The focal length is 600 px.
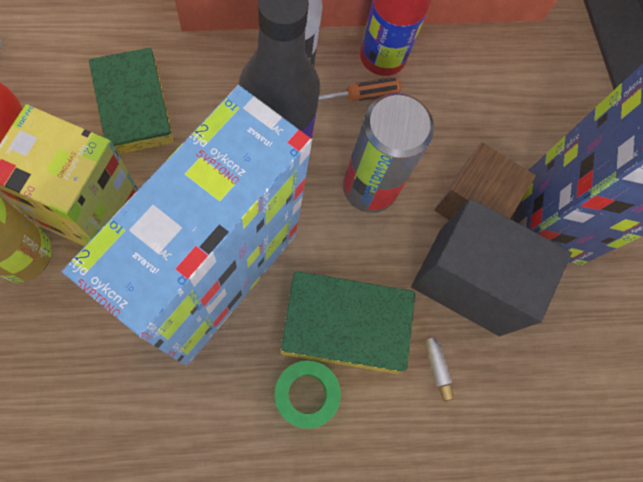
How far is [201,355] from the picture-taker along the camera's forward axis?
517 mm

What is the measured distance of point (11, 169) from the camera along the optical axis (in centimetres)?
42.3

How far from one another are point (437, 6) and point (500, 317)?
31.8cm

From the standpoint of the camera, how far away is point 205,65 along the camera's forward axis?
0.595m

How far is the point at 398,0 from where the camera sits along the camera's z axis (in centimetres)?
50.9

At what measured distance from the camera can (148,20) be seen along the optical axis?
23.76 inches

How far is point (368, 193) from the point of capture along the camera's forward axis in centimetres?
51.9

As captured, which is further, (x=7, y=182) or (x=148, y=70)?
(x=148, y=70)

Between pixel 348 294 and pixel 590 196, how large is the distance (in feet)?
0.657

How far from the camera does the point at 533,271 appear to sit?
0.472 m

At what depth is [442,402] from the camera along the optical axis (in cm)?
52.4

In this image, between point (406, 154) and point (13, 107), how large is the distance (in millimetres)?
338

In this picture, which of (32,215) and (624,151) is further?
(32,215)

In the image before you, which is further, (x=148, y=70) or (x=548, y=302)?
(x=148, y=70)

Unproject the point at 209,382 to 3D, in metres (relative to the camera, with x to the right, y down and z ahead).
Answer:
(-0.096, 0.121, 0.511)

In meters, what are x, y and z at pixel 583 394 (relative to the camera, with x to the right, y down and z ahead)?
(0.231, 0.136, 0.538)

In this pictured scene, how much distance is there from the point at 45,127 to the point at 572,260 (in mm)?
465
